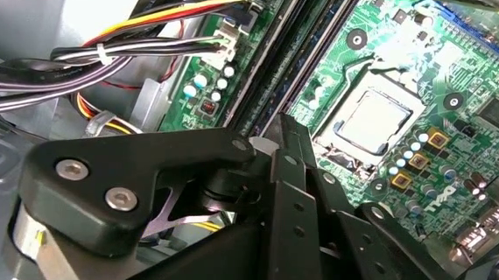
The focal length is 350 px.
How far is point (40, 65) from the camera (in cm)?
15.3
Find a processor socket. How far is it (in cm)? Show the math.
Position in the image: (376, 111)
Endpoints: (348, 154), (396, 82)
Span in pixels = sqrt((396 - 348)^2 + (154 - 82)^2) = 87 px
Physical span ≈ 5.5 cm
Depth = focal length * physical span / span in pixels = 350 * 5.5 / 87 = 22.1 cm
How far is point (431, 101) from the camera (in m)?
0.218
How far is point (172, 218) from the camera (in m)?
0.104
